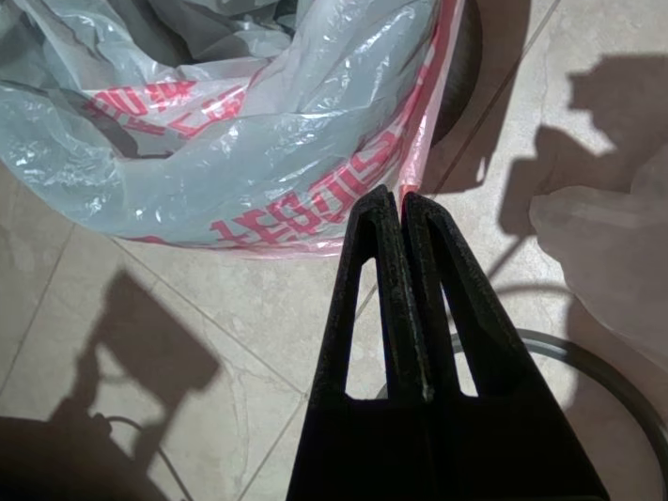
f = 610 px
> Which sits closer to the camera, pixel <42, 314> or pixel <666, 122>, in this frame?
pixel <666, 122>
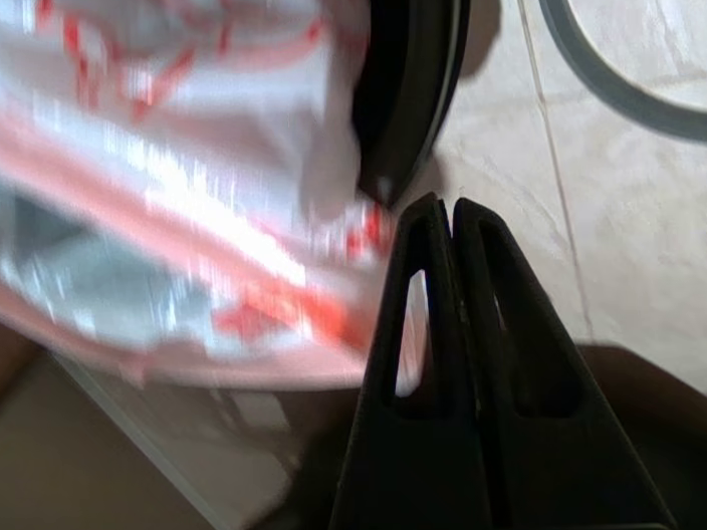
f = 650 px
> Which sits closer to the camera, pixel <91, 510> or pixel <561, 290>, in this frame?
pixel <561, 290>
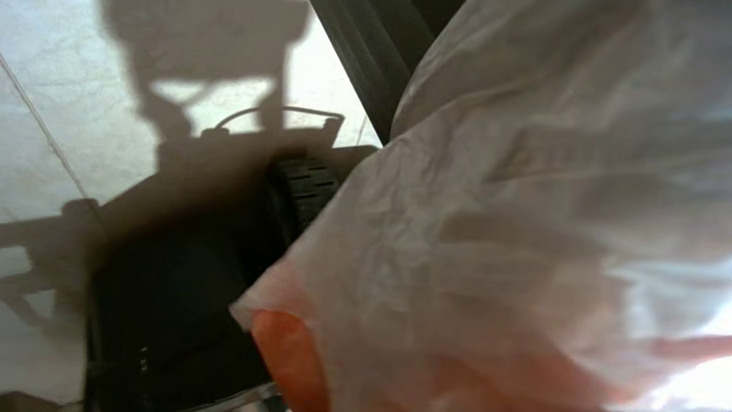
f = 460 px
> Which sits closer to the camera, pixel <120, 288> or pixel <4, 341>, in this frame?
pixel <120, 288>
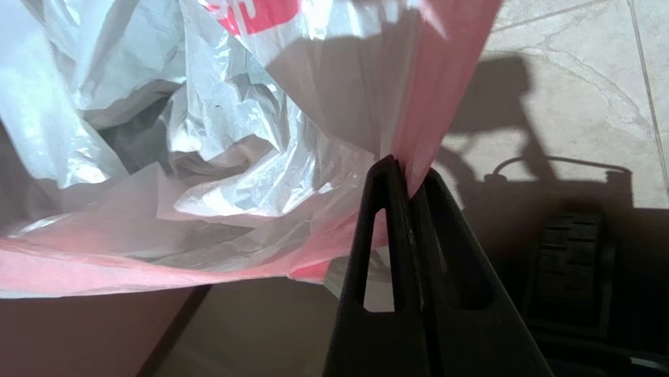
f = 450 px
> Which sits closer to the camera, pixel <620, 179> or pixel <554, 45>, in this frame?
pixel <554, 45>
